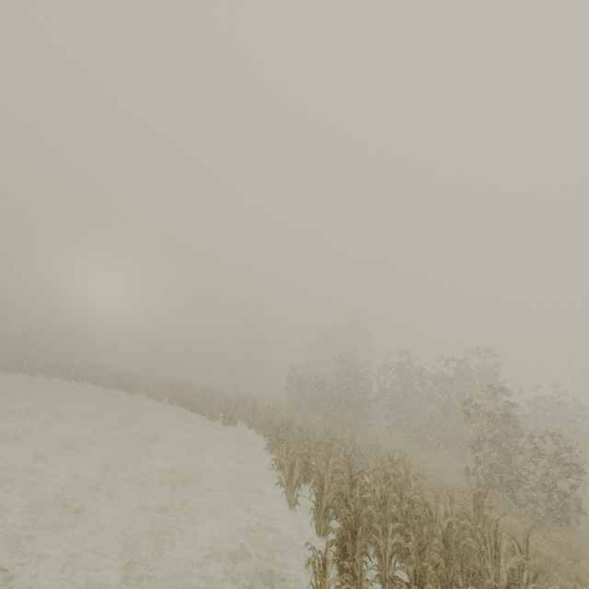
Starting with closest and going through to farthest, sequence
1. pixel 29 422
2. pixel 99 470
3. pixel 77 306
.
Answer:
pixel 99 470 → pixel 29 422 → pixel 77 306

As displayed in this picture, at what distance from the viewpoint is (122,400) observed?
26.0 meters

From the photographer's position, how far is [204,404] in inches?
874

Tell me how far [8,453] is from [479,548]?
50.1 feet

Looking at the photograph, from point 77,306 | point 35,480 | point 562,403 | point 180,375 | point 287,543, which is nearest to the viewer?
point 287,543

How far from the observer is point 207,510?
30.1 feet

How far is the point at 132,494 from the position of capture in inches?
370

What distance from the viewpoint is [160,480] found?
10.8 metres

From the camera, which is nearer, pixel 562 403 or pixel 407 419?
pixel 562 403

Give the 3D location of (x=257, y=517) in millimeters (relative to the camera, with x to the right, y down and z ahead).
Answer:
(-1129, 6761, 8922)

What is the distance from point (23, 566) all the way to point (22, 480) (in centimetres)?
463

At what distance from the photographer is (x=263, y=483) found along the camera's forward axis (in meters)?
11.8

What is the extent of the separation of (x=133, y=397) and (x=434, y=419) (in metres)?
26.0

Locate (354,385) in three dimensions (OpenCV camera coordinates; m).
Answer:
(4.80, 7.22, 23.45)

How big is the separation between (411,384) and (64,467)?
21603mm

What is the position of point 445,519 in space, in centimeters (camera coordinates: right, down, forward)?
(362, 538, 704)

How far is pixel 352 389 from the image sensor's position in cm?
2453

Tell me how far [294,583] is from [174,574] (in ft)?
8.29

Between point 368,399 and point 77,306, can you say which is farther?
point 77,306

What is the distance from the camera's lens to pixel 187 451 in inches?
583

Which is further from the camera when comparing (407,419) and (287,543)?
(407,419)

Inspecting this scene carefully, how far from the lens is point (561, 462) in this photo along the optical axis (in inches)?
405
